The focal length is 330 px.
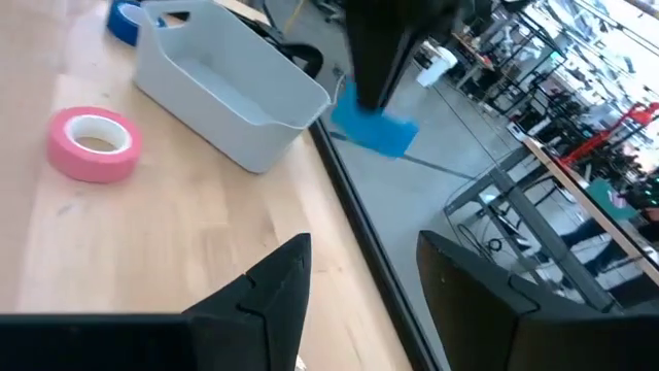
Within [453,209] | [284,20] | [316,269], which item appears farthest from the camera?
[284,20]

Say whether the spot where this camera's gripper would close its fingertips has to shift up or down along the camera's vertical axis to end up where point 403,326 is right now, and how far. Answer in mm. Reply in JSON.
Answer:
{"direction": "down", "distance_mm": 129}

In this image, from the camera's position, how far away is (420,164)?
3.065 meters

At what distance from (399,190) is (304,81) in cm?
212.6

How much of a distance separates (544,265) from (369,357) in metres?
2.622

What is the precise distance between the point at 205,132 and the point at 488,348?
34.6 centimetres

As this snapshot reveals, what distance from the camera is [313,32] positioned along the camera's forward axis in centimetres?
357.9

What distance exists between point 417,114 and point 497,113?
1.762 metres

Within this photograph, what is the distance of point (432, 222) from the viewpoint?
8.099ft

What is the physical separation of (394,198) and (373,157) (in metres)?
0.403

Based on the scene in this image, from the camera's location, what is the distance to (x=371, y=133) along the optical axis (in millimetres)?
224

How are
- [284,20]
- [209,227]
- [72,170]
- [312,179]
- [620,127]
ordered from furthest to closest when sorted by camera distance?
[284,20]
[620,127]
[312,179]
[209,227]
[72,170]

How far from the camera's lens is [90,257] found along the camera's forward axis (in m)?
0.226

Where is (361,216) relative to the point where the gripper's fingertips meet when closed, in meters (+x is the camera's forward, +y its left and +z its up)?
(0.306, -0.027, -0.018)

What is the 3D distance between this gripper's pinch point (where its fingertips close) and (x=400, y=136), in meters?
0.135

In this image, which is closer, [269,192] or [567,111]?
[269,192]

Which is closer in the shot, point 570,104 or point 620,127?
point 620,127

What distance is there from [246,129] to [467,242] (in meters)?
2.574

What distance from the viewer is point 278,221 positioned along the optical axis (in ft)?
1.160

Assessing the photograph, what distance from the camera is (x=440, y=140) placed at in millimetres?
3796

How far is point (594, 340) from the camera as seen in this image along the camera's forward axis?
0.042 meters

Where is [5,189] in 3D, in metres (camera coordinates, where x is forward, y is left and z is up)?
(0.222, 0.220, -0.001)

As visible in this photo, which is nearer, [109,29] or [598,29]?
[109,29]

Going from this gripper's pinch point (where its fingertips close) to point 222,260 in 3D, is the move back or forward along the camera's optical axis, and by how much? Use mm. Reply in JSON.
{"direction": "forward", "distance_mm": 176}

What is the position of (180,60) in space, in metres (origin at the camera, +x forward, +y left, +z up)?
(0.418, 0.192, 0.161)

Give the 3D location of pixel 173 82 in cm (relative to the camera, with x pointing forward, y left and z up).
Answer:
(33.1, 15.8, 10.5)

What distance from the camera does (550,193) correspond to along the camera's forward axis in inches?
92.19
